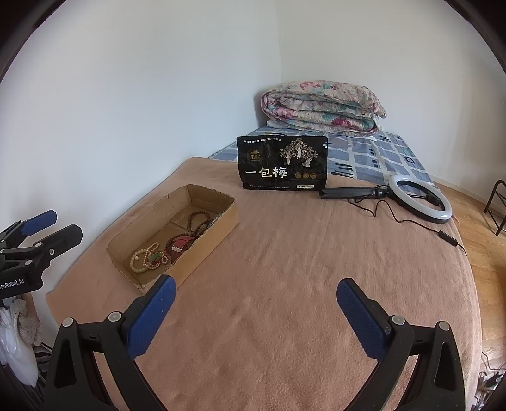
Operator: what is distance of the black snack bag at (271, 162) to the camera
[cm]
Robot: 49.0 centimeters, roughly.
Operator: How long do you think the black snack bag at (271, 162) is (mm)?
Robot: Looks like 233 millimeters.
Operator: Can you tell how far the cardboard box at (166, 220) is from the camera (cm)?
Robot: Close to 44.0 centimeters.
